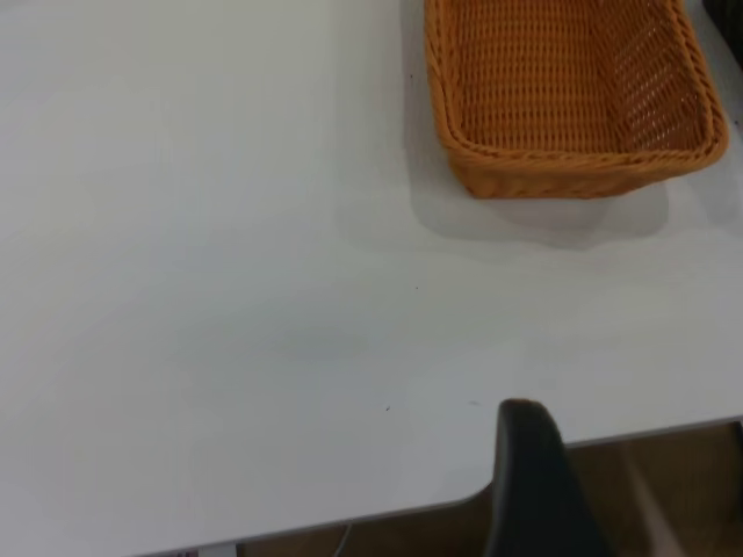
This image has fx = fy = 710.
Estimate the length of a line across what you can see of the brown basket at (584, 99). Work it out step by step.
Actual size ~ 19.6 cm
Opposite edges: (432, 99), (716, 99)
Size in pixels = 716 - 432 = 284 px
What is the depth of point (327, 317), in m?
0.502
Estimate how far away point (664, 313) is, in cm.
52.2
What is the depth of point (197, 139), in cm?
56.2
